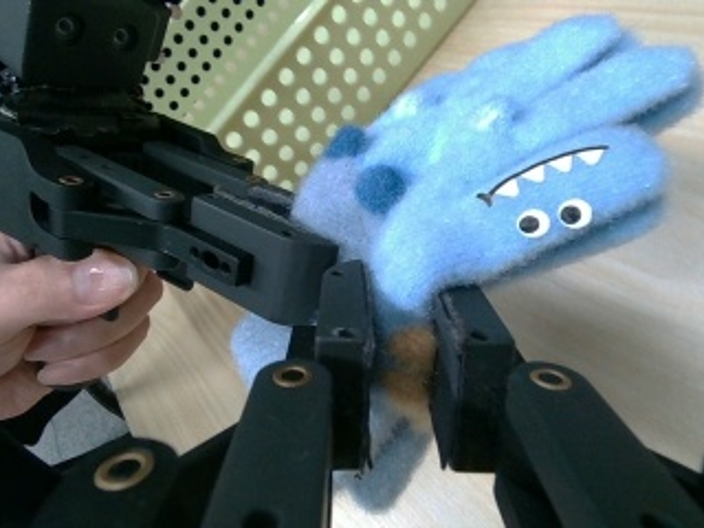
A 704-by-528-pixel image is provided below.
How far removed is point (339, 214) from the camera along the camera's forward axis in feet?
0.352

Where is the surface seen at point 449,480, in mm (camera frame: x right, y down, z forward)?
(38, 85, 186)

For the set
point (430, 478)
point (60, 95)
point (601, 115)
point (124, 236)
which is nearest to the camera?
point (601, 115)

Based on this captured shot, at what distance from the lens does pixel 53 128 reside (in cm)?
14.3

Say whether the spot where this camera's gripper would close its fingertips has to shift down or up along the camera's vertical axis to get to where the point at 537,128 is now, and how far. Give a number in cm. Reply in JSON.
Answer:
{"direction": "up", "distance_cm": 3.4}

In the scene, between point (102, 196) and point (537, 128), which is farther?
point (102, 196)

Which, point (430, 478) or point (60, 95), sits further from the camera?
point (430, 478)

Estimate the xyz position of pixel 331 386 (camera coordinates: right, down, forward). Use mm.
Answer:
(-3, 17, 65)

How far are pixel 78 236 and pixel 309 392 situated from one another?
0.299 ft

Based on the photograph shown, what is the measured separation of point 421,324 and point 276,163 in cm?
21.1

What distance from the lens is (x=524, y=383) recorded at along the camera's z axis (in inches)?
2.56

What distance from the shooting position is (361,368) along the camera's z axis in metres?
0.072

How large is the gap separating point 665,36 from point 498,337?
0.746ft

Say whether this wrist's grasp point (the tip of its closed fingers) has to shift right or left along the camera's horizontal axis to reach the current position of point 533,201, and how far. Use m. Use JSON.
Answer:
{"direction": "right", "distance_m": 0.024}

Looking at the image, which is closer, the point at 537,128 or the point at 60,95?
the point at 537,128

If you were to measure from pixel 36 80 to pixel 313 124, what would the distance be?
15.4cm

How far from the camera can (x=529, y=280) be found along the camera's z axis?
206mm

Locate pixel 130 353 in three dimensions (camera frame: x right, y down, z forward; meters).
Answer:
(-0.095, 0.038, 0.202)

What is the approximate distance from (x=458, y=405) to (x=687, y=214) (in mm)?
162

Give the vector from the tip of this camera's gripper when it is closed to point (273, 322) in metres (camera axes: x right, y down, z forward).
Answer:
(-0.027, 0.006, 0.010)

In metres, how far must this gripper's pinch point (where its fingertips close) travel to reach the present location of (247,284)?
0.036

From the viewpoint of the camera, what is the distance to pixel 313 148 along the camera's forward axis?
0.955ft

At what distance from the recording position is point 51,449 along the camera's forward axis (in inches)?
48.49

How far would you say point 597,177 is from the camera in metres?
0.079

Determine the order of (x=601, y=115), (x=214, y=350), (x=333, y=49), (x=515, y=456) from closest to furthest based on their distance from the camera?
1. (x=515, y=456)
2. (x=601, y=115)
3. (x=333, y=49)
4. (x=214, y=350)

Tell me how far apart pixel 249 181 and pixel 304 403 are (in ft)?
0.355

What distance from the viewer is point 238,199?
141mm
